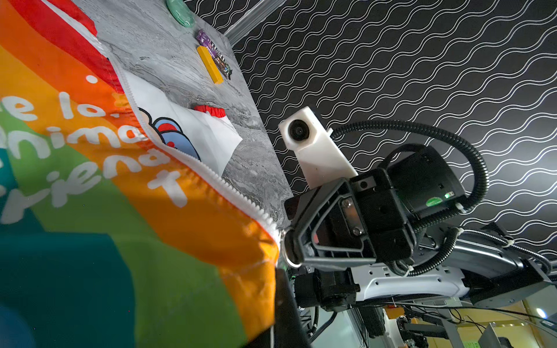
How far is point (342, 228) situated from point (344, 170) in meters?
0.06

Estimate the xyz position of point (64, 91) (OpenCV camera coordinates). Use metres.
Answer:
(-0.171, -0.055, 0.157)

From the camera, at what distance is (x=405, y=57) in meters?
0.56

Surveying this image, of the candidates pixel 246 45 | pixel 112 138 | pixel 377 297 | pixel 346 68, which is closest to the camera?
pixel 112 138

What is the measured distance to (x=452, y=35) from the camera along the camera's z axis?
0.51 metres

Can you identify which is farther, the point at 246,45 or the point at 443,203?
the point at 246,45

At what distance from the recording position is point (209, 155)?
32.1 centimetres

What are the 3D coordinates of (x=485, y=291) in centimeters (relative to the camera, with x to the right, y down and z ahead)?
(36.4, 20.6, 33.4)

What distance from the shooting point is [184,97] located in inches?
15.60

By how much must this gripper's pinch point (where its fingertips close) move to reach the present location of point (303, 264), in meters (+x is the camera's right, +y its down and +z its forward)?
(0.018, 0.006, 0.024)

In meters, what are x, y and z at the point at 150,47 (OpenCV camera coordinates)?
(-0.232, -0.205, 0.364)

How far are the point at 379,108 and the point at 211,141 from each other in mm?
522

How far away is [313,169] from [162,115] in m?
0.22

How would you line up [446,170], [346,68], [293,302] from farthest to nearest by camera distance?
1. [346,68]
2. [446,170]
3. [293,302]

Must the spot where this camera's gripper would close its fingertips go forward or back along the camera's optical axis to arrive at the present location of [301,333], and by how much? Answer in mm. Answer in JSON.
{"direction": "back", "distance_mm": 35}

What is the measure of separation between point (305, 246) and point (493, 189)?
69.0 centimetres

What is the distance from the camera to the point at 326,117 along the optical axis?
0.67 m

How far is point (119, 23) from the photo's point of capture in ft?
1.05

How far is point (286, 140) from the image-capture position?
19.5 cm

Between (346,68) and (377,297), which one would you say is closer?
(377,297)

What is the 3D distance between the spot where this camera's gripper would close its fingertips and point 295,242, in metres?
0.03

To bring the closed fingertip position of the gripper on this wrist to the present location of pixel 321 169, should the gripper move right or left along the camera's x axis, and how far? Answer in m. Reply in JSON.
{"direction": "right", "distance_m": 0.048}

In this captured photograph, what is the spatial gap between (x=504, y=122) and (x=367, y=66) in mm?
366

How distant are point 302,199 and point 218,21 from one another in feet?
2.42

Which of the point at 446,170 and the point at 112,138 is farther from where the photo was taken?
the point at 446,170

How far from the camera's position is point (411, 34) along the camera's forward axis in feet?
1.80

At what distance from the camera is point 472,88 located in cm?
50.8
